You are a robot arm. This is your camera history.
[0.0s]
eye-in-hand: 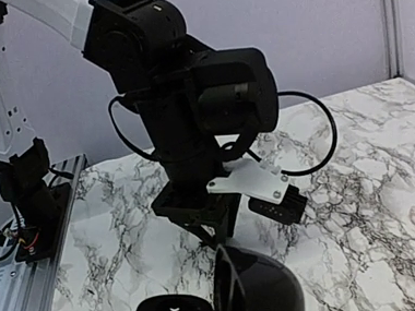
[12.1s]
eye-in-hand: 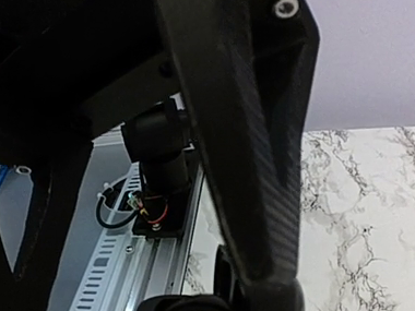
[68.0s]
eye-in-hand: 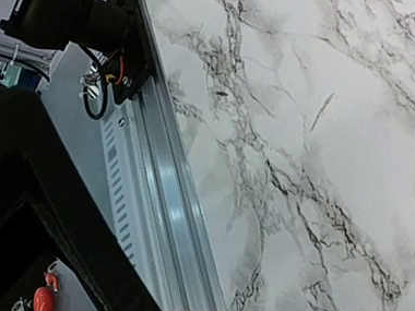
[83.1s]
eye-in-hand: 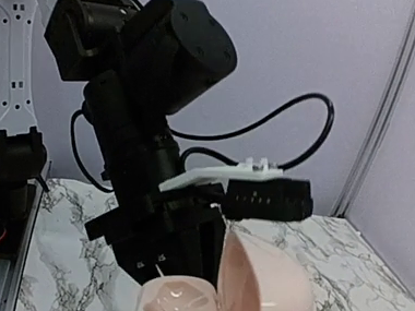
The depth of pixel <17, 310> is 37 centimetres.
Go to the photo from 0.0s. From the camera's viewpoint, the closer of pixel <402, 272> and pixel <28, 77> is pixel <402, 272>.
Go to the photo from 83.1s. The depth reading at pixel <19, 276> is 42 centimetres.
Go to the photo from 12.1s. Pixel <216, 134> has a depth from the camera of 5 centimetres.
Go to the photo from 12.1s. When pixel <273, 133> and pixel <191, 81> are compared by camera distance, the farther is pixel <273, 133>.
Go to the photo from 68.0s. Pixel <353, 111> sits 22 centimetres from the camera.
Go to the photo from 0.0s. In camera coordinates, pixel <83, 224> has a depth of 55 centimetres.
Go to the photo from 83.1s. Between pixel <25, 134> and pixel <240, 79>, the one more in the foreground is pixel <25, 134>.
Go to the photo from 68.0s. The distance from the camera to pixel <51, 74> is 67 centimetres.
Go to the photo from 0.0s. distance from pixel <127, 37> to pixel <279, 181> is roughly 19 centimetres
